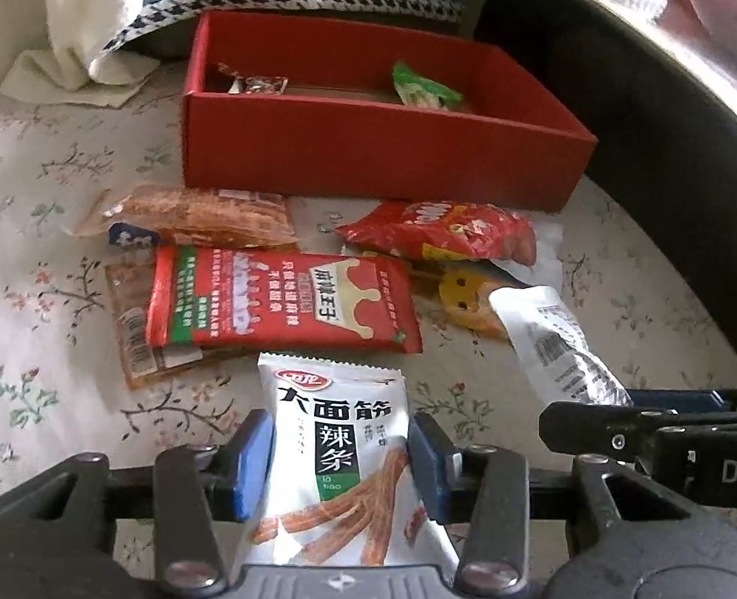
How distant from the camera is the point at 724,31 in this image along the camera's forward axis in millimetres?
443

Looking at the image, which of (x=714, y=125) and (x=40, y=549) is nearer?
(x=40, y=549)

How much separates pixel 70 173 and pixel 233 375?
0.186m

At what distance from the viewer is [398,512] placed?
4.91 inches

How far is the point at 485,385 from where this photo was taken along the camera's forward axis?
10.40 inches

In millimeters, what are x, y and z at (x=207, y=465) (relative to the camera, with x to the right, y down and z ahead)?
(-34, 36, 101)

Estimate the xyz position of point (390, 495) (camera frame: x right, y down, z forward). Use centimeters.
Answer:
(0.6, 5.1, 12.7)

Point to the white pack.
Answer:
(336, 445)

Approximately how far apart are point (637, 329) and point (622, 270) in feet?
0.176

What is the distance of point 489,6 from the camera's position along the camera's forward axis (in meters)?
0.469

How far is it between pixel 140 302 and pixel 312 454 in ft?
0.468

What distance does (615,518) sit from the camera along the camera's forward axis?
0.233 feet

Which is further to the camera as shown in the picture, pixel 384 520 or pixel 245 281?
pixel 245 281

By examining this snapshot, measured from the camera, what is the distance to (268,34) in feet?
1.274

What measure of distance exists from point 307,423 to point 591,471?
0.077 m

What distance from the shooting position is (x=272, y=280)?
0.246 metres

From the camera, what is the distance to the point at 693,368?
12.26 inches

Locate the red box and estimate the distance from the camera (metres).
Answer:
(376, 149), 0.305 metres

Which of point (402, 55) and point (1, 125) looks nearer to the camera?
point (1, 125)
